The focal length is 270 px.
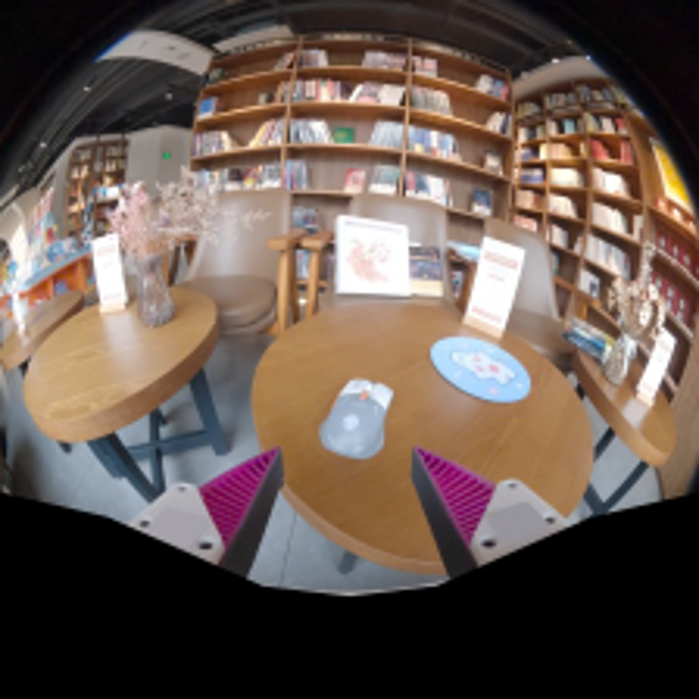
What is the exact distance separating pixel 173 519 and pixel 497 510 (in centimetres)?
11.7

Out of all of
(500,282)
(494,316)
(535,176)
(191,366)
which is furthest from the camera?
(535,176)

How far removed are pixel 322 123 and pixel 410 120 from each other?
2.198 ft

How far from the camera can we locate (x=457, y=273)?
2.067 metres

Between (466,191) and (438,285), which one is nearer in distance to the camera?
(438,285)

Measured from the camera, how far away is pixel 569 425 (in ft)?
1.066

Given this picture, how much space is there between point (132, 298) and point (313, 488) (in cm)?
75.2

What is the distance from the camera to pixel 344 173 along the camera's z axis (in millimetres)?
1861

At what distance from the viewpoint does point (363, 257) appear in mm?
956

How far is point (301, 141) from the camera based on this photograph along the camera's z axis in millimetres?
1525

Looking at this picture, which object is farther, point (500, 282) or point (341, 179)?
point (341, 179)

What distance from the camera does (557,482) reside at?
0.238 m

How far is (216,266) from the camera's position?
1096mm

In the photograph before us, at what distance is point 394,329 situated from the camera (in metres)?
0.553

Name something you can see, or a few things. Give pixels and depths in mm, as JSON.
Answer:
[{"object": "round blue mouse mat", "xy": [482, 369], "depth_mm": 445}, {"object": "pale grey-white mouse", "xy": [360, 413], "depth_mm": 285}, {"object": "round wooden table", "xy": [344, 494], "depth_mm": 239}]

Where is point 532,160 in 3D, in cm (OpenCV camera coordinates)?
(226.3, -232.9, 213.3)

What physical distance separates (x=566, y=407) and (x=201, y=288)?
118.5cm

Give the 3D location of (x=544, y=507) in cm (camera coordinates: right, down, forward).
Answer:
(7.2, 5.9, 6.7)
